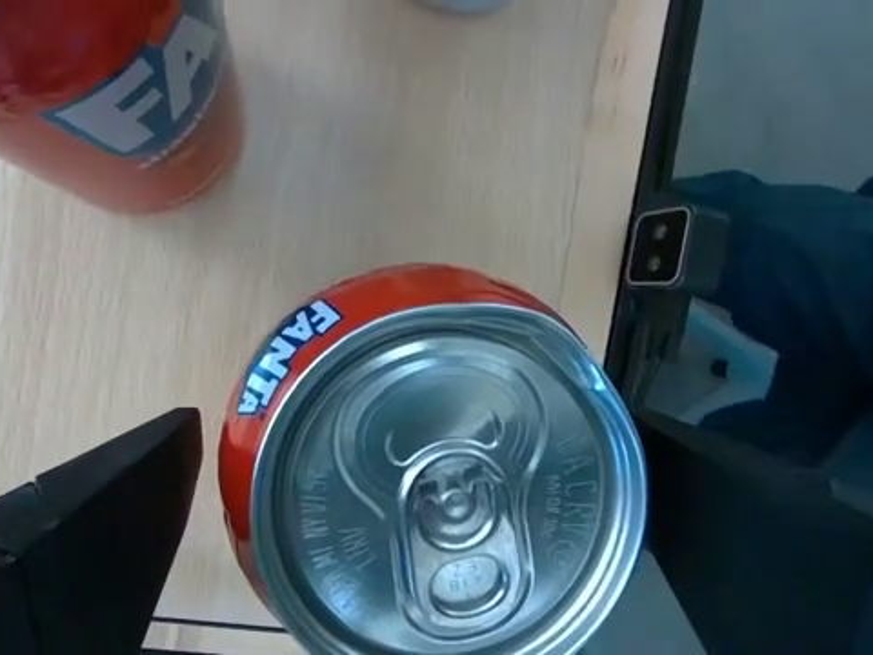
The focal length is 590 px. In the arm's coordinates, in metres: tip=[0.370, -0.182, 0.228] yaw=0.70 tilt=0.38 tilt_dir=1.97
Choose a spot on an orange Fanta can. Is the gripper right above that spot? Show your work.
Orange Fanta can: at (437, 463)
Spot straight below the gripper: (413, 434)
Error right in the picture ≈ -0.001 m
Error up in the picture ≈ 0.000 m
Picture right, in the arm's axes = (cos(yaw), sin(yaw)) = (cos(0.70), sin(0.70)) = (0.765, 0.644)
Picture up, in the arm's axes = (-sin(yaw), cos(yaw)) = (-0.644, 0.765)
Move = error right × picture right + error up × picture up = -0.001 × (0.765, 0.644) + 0.000 × (-0.644, 0.765) = (-0.001, -0.001) m
New position = tip + move = (0.370, -0.182) + (-0.001, -0.001) = (0.369, -0.183) m
Distance to move = √((-0.001)² + (-0.001)²) = 0.001 m
Lined up (within 0.02 m)? 0.001 < 0.02, so yes
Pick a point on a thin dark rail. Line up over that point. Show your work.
Thin dark rail: at (664, 146)
Spot straight below the gripper: (413, 434)
Error right in the picture ≈ 0.211 m
Error up in the picture ≈ 0.139 m
Picture right, in the arm's axes = (cos(yaw), sin(yaw)) = (cos(0.70), sin(0.70)) = (0.765, 0.644)
Picture up, in the arm's axes = (-sin(yaw), cos(yaw)) = (-0.644, 0.765)
Move = error right × picture right + error up × picture up = 0.211 × (0.765, 0.644) + 0.139 × (-0.644, 0.765) = (0.072, 0.242) m
New position = tip + move = (0.370, -0.182) + (0.072, 0.242) = (0.442, 0.060) m
Distance to move = √(0.072² + 0.242²) = 0.252 m
Lined up before moving (within 0.02 m)? 0.252 ≥ 0.02, so no
